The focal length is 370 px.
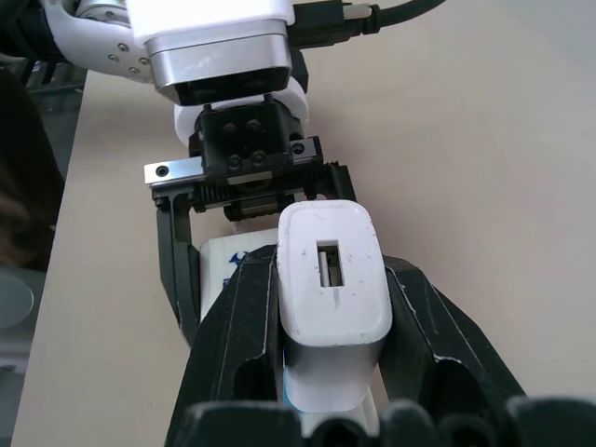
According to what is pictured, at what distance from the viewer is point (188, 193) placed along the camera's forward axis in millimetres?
159

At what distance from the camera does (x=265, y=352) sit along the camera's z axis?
59 mm

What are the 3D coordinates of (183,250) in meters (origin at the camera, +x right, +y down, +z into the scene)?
(-0.046, 0.011, 0.153)

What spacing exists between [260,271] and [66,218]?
19.2 centimetres

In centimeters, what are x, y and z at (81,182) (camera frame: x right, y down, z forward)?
(-13.9, -2.7, 23.8)

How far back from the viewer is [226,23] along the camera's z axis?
98 millimetres

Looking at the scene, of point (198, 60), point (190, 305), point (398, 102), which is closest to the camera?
point (198, 60)

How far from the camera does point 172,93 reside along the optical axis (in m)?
0.113

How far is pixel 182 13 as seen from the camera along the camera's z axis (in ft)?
0.313

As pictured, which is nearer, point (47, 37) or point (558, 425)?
point (558, 425)

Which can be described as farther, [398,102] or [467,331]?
[398,102]

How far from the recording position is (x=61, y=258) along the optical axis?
203 mm

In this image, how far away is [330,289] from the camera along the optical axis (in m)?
0.075

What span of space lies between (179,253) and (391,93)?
0.708ft

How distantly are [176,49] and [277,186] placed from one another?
84mm

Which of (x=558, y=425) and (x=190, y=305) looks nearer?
(x=558, y=425)

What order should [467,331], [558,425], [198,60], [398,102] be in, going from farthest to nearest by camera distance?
[398,102], [198,60], [467,331], [558,425]

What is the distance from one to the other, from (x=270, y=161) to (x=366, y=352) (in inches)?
3.76

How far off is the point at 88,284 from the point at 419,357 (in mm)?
184

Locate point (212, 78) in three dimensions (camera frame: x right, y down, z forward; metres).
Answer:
(-0.023, -0.042, 0.106)

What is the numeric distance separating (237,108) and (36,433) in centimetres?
16.1

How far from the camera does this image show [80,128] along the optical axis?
271mm

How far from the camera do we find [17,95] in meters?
0.812
